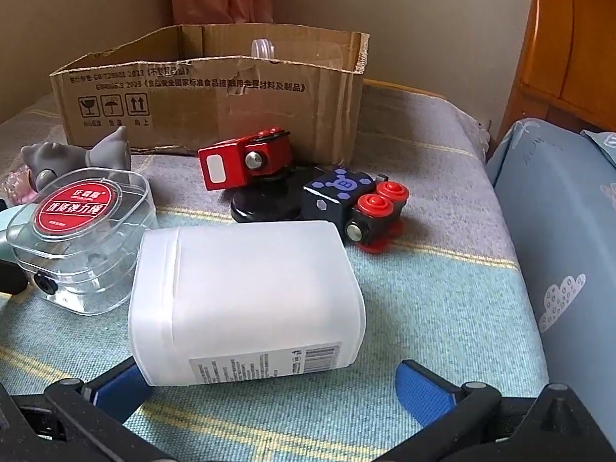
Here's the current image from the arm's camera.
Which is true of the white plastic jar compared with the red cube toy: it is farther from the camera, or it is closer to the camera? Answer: closer
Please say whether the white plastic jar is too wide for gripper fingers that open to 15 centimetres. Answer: no
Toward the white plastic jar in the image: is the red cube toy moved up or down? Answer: down
